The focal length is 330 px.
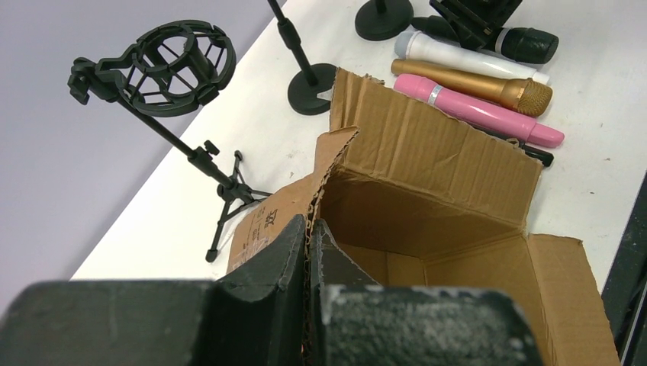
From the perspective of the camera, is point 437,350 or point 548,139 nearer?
point 437,350

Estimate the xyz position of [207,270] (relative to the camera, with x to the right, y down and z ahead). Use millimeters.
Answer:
(-177, 130, 513)

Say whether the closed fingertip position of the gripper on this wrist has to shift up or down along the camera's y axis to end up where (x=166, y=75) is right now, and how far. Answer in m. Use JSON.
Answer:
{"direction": "up", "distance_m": 0.102}

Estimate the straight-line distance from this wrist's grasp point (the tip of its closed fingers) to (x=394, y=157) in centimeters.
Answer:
10.4

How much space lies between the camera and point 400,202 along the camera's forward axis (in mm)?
259

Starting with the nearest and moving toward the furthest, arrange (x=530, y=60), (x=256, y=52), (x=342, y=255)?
(x=342, y=255)
(x=530, y=60)
(x=256, y=52)

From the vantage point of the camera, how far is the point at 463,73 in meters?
0.485

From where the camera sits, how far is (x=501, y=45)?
0.476 meters

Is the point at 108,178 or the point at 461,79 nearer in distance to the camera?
the point at 461,79

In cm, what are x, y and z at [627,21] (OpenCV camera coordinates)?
(43.6, -23.6, 46.7)

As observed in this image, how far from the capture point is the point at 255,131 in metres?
0.608

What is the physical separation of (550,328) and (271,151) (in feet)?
1.480

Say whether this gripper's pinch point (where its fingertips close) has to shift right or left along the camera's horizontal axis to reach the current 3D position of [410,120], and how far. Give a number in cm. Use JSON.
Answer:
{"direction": "right", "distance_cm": 6.7}

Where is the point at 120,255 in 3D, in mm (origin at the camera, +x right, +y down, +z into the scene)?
(-357, 121, 583)

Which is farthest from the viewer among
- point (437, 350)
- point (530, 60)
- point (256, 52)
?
point (256, 52)

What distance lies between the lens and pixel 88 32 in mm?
484

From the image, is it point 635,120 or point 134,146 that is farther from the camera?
point 134,146

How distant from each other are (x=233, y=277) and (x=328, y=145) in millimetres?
90

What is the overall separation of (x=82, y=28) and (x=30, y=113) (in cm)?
14.3

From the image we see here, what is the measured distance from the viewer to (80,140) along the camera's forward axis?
1.748ft

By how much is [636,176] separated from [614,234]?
0.260 ft

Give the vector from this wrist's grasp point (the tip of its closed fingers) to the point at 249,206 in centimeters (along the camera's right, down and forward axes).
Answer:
(-10.9, 1.4, 37.9)

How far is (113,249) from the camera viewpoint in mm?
594

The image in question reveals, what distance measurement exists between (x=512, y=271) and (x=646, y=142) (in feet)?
0.895

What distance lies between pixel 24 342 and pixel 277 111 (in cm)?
60.5

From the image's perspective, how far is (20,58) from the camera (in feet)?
1.430

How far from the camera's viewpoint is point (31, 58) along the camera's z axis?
0.445 meters
